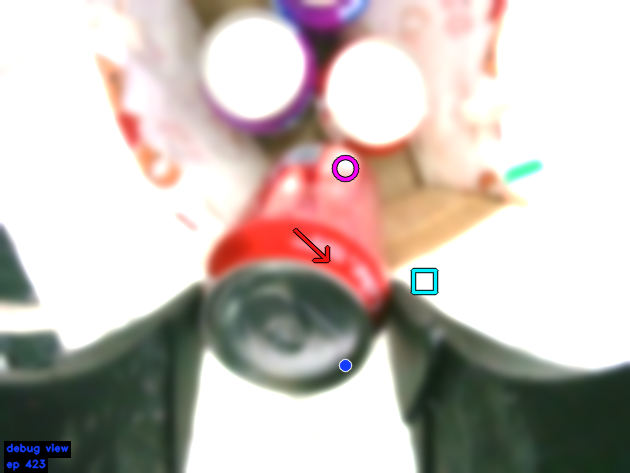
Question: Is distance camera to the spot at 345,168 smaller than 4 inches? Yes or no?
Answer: No

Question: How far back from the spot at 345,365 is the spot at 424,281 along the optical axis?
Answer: Approx. 8.7 inches

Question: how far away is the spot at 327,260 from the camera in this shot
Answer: Approx. 4.5 inches

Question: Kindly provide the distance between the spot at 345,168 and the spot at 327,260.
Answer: Approx. 2.7 inches

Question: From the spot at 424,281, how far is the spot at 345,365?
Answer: Approx. 9.3 inches

